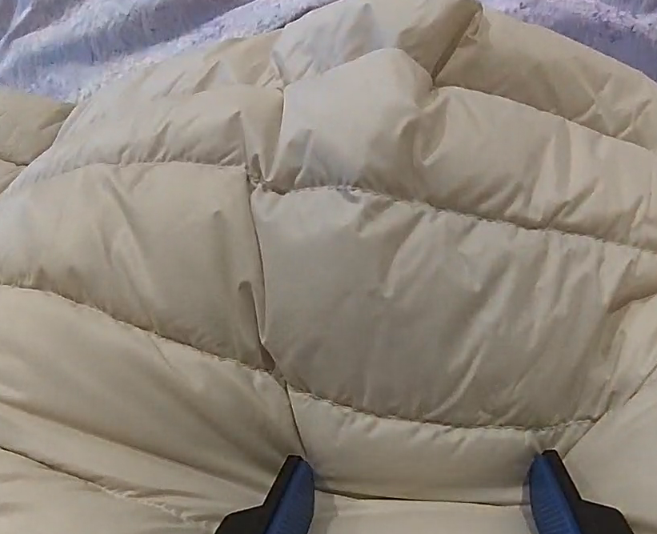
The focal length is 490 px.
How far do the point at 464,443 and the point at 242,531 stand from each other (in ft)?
0.180

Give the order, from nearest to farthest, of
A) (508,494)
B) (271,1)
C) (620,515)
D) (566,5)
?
1. (620,515)
2. (508,494)
3. (566,5)
4. (271,1)

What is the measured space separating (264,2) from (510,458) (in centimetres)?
39.6

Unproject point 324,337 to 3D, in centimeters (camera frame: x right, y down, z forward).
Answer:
(-0.1, 1.6, 11.1)

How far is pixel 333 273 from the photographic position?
10.9cm

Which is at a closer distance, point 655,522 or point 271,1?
point 655,522

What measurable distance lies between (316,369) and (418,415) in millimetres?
26

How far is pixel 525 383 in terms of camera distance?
10.5 cm

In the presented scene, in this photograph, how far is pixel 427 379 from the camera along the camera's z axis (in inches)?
4.22

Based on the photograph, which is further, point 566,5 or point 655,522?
point 566,5

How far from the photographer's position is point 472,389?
0.347 ft

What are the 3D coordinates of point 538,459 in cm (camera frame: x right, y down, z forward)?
(4.7, 4.3, 9.9)

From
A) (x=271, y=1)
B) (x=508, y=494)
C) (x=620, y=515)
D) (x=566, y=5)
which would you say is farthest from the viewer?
(x=271, y=1)

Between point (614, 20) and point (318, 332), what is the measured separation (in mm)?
329

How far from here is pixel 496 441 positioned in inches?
4.14

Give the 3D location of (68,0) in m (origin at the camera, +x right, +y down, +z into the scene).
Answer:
(-0.296, -0.298, 0.430)

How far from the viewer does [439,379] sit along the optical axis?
10.7 cm

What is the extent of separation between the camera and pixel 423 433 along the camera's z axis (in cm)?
10.8

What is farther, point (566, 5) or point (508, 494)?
point (566, 5)

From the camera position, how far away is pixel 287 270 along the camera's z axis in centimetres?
11.3

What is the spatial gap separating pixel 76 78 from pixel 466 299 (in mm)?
505

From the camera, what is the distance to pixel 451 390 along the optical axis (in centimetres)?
10.7
